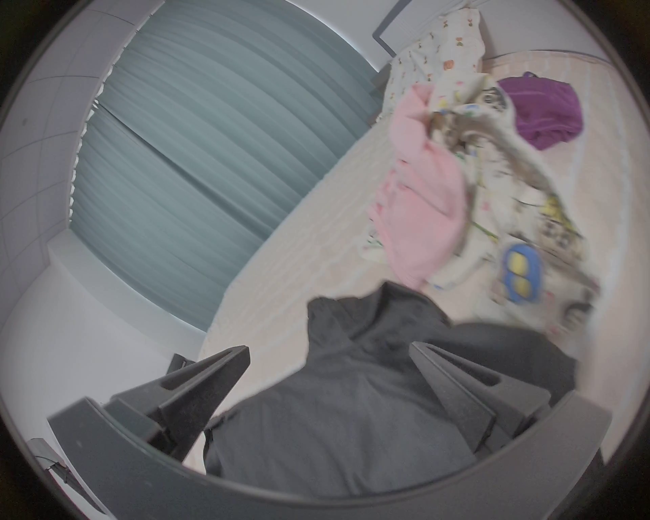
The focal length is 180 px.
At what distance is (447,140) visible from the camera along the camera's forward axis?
0.115 meters

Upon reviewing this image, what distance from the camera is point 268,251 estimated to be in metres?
0.867

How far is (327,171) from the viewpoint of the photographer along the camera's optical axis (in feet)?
4.185

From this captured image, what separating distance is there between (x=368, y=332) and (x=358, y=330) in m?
0.012

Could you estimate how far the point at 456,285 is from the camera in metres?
0.133

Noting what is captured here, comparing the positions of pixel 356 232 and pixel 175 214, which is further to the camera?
pixel 175 214

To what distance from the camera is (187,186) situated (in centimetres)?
114.4

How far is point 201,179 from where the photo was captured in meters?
1.143

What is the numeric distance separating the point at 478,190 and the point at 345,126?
1.390 m

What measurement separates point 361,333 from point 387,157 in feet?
1.539

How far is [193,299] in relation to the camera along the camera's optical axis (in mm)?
1739

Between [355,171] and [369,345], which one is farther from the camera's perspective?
[355,171]

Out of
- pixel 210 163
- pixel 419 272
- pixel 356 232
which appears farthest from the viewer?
pixel 210 163

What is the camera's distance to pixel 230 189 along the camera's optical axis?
4.039ft

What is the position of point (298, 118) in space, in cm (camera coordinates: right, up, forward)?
(-18.5, 101.6, 104.7)

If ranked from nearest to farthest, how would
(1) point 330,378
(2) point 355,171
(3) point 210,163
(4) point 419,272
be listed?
(4) point 419,272 < (1) point 330,378 < (2) point 355,171 < (3) point 210,163

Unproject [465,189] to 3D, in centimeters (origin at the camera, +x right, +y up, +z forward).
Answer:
(11.1, 5.6, 10.9)

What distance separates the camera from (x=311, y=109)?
1023 mm

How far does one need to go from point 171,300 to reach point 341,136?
2501 millimetres

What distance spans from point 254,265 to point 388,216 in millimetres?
888

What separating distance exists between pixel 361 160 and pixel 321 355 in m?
0.652

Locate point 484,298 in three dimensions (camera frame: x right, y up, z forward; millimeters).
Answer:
(128, -30, 108)

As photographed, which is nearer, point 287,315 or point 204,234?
point 287,315
